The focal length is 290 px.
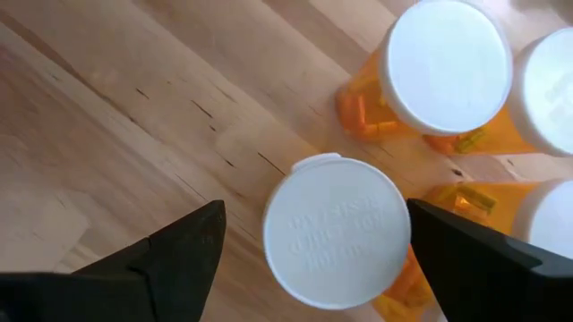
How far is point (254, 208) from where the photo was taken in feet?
0.489

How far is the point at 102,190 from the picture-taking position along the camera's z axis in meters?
0.138

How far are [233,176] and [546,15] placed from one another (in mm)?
213

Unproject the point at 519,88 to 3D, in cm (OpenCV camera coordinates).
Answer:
(7.7, -2.5, 9.8)

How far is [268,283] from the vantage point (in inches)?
5.87

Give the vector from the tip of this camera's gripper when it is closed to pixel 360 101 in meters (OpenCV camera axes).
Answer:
(0.020, -0.045, 0.022)

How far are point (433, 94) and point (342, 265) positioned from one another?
0.060 m

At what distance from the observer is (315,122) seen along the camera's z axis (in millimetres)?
155

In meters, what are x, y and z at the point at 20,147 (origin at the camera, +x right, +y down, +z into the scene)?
(-0.126, -0.006, 0.133)

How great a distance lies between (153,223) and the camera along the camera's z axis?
141 millimetres

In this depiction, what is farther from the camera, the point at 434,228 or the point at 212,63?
the point at 212,63

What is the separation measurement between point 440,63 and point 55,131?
0.165 meters

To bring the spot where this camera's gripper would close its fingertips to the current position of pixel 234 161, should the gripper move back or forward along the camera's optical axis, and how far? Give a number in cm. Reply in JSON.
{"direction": "forward", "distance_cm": 3.9}

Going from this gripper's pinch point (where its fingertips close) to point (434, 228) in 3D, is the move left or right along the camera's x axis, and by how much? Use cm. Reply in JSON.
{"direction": "right", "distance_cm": 3.2}

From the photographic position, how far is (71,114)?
0.137 metres

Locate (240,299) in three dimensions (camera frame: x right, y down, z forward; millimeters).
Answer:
(-26, 70, 147)

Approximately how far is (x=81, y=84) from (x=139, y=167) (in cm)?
4.8

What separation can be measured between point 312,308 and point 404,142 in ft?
0.336

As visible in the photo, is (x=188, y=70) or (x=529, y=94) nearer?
(x=529, y=94)

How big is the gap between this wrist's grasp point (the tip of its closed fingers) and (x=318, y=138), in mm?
55

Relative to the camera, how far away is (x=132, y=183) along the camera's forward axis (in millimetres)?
140

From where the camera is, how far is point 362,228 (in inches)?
3.51

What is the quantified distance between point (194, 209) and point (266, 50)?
89 mm

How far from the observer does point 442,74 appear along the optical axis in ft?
0.302
